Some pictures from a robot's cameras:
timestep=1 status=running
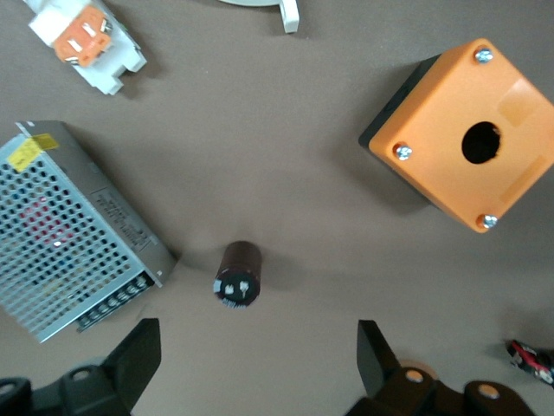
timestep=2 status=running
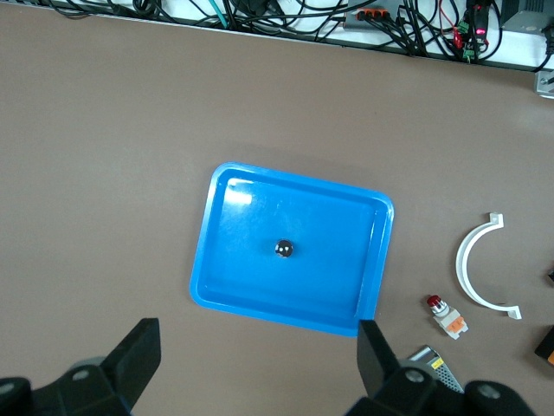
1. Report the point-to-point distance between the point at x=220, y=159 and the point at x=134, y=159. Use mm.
Approximately 161 mm
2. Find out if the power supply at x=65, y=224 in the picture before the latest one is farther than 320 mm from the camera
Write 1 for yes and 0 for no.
0
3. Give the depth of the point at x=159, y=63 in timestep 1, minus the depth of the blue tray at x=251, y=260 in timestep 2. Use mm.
-408 mm
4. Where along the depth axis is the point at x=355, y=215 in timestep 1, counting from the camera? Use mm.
Approximately 250 mm
